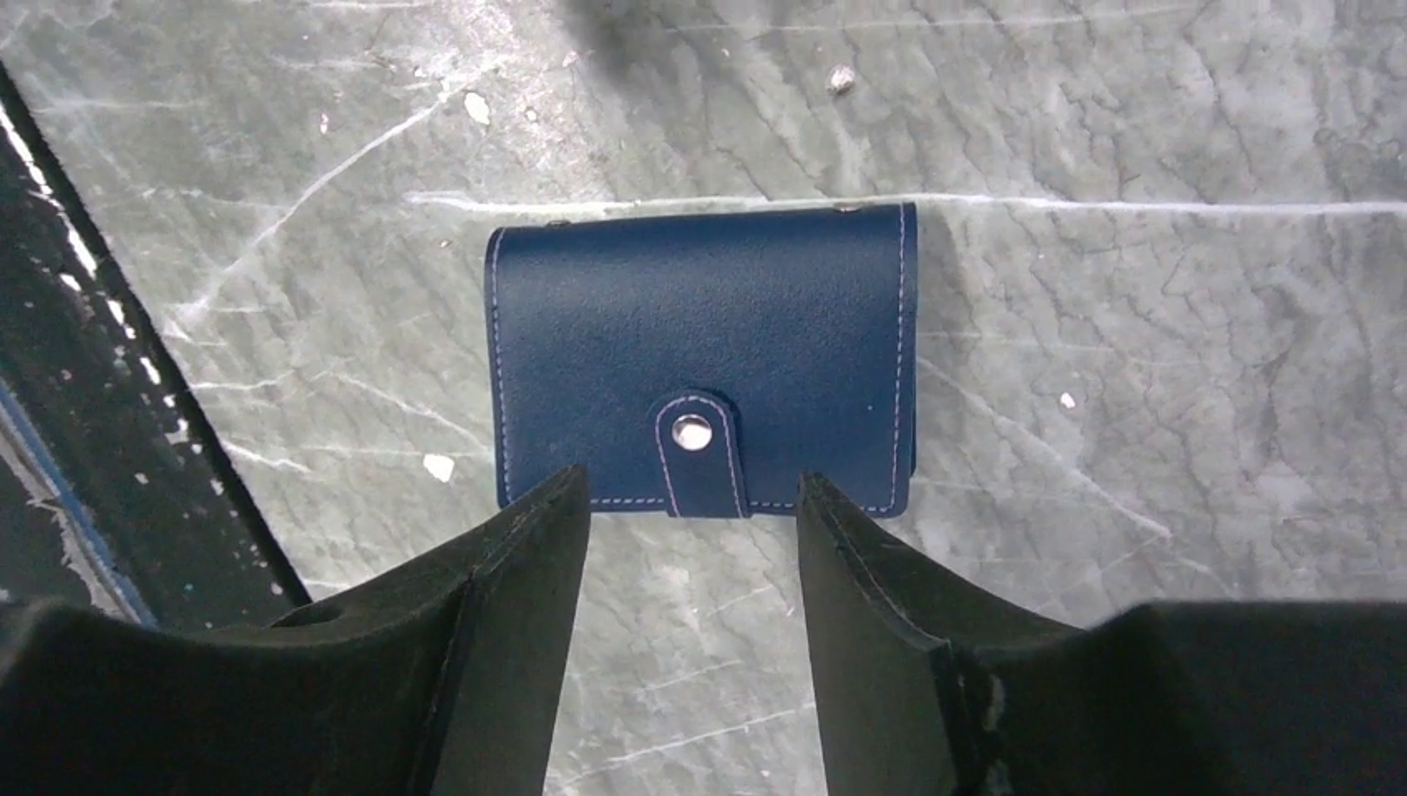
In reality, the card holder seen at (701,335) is 104 millimetres wide.
